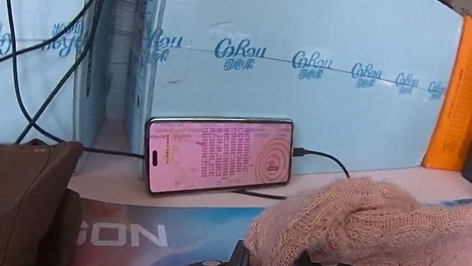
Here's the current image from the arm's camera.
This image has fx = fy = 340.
From the image, the width of the smartphone is estimated at 7 centimetres.
The straight-line distance between the light-blue Cobou box seen at (295, 51) and the smartphone seen at (219, 153) is 13 centimetres.
The range from the camera to the light-blue Cobou box is 34 centimetres.
From the lens, the smartphone is about 33 centimetres away.
